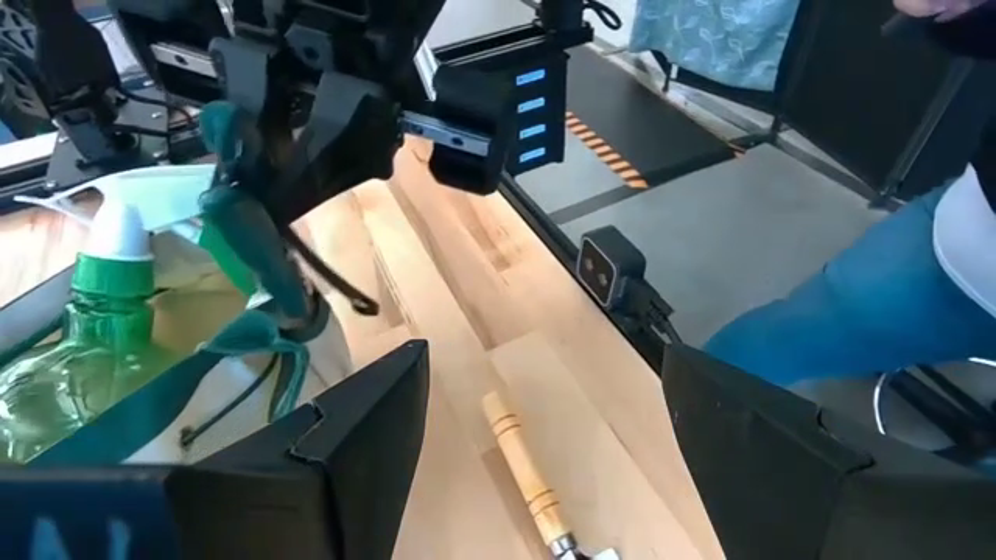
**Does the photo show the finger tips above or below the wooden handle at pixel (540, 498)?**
The finger tips appear above the wooden handle at pixel (540, 498) in the photo.

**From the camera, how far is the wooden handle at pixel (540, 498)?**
Maybe 0.294 m.

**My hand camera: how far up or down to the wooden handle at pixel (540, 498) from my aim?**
0.163 m down.

